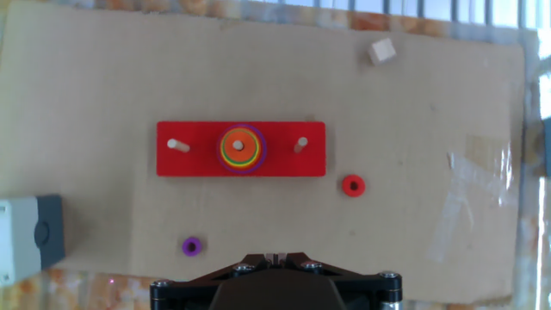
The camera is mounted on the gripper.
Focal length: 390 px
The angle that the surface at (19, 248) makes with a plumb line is 4°.
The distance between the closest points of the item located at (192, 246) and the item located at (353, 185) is 6.4 inches.
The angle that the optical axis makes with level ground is 86°.
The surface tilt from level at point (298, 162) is 3°.
